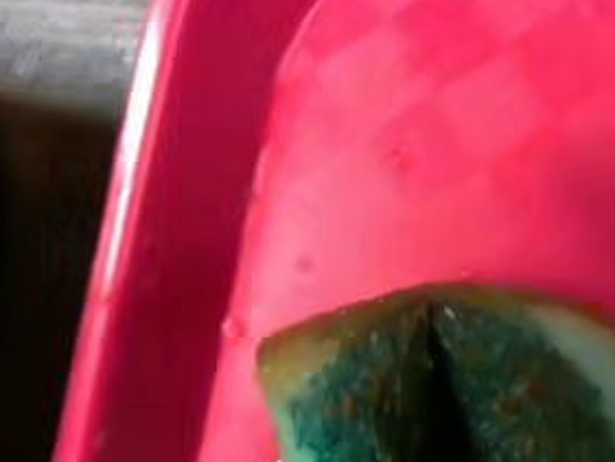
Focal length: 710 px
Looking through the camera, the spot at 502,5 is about 0.102 m away.
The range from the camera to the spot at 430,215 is 0.104 m.
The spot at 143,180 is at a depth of 0.097 m.
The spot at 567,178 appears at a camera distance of 0.099 m.
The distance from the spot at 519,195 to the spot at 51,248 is 0.070 m.
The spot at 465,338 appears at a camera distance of 0.072 m.
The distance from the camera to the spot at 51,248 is 0.117 m.
